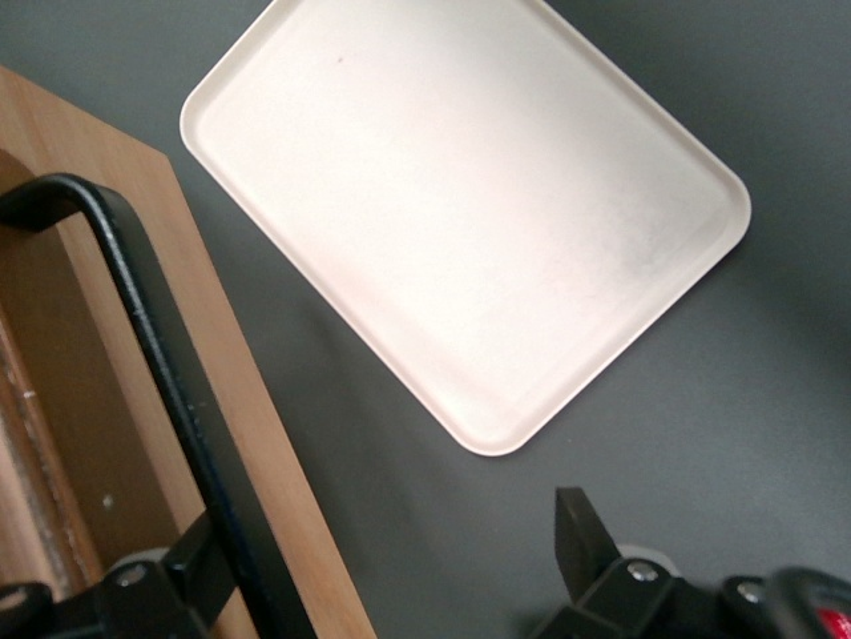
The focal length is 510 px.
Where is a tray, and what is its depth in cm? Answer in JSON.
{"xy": [488, 200], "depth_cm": 38.8}
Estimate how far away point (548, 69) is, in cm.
38.2
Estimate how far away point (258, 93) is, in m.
0.42
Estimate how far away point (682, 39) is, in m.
0.37
